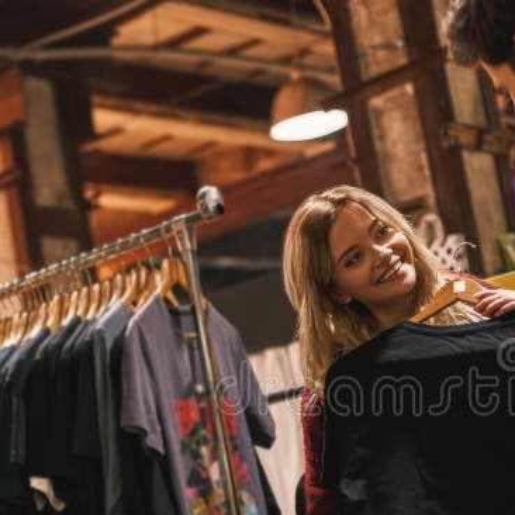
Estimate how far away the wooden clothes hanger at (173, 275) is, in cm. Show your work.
Edges: (172, 238), (177, 305)
Actual span ≈ 19.5 cm
Apparent span = √((177 - 172)² + (305 - 238)²) = 67 px
Focal length ≈ 1160 px
Distance = focal length · actual span / apparent span = 1160 · 19.5 / 67 = 337.6 cm
